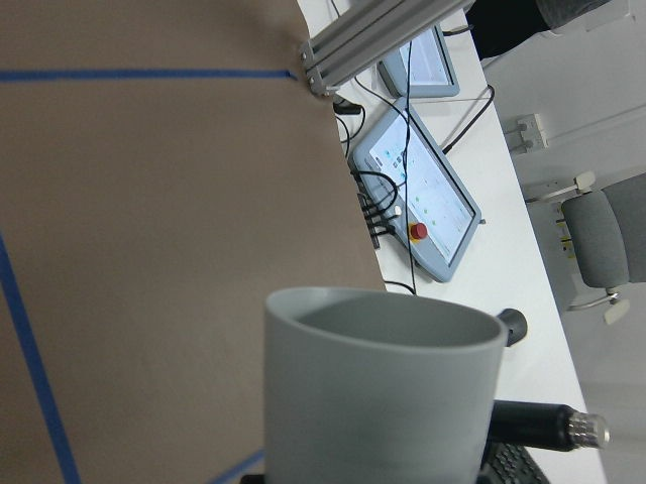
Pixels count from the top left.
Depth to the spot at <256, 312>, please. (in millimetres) 486 millimetres
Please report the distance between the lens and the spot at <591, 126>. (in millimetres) 2116 millimetres
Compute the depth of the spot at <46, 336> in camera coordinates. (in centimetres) 36.0 centimetres
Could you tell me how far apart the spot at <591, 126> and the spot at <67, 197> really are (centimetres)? 229.4 centimetres
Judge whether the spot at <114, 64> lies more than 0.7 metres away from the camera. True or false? false
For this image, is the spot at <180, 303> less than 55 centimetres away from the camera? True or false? true
